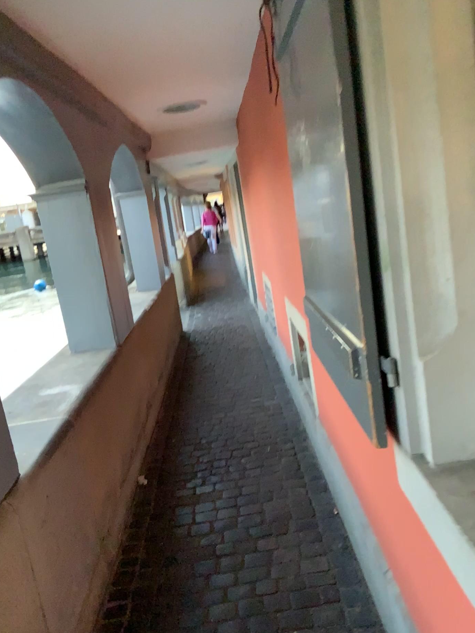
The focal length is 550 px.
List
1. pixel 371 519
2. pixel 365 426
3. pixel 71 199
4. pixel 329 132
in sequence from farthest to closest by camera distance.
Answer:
pixel 71 199
pixel 371 519
pixel 365 426
pixel 329 132

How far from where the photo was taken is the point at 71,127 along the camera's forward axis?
108 inches

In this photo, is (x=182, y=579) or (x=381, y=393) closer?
(x=381, y=393)

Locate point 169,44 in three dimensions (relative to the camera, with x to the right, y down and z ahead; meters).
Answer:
(-0.32, -1.27, 2.56)

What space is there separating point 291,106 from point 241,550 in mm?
1731

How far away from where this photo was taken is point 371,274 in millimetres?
1172

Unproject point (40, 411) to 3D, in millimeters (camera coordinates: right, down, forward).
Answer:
(-771, 372, 2151)

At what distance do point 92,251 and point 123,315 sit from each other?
513 mm

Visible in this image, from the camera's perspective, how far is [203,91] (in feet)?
11.5

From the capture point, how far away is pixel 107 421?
2658 millimetres

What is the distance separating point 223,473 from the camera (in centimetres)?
296

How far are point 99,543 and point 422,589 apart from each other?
55.6 inches

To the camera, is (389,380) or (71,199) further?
(71,199)

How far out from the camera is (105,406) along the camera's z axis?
2689 mm

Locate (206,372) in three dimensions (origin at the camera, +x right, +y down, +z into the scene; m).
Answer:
(-0.26, 0.47, 4.58)

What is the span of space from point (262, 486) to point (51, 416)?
1.18m

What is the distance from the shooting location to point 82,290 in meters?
3.10

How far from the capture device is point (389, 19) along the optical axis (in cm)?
98

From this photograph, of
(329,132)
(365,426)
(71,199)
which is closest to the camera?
(329,132)

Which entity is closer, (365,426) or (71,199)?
(365,426)

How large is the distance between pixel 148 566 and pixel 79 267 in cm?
161

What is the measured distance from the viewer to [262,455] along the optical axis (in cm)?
311

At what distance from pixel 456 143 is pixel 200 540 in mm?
1995
